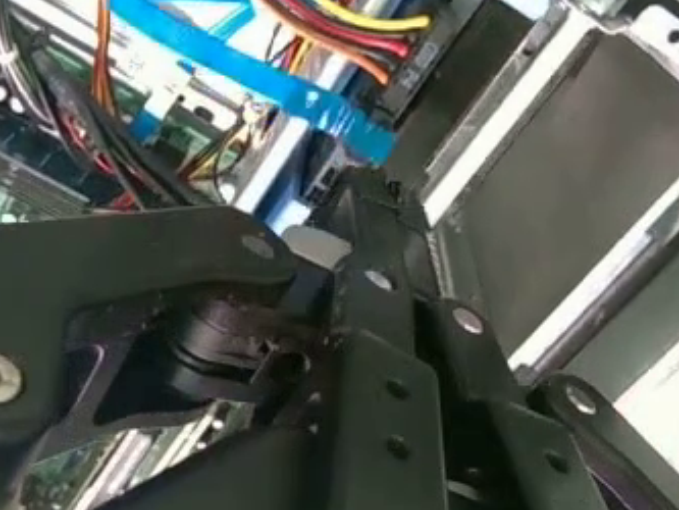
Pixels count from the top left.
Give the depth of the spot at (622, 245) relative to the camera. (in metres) About 0.191 meters.
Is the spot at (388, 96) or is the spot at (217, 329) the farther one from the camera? The spot at (388, 96).
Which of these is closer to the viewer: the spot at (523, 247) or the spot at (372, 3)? The spot at (372, 3).
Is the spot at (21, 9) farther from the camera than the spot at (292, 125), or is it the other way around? The spot at (21, 9).
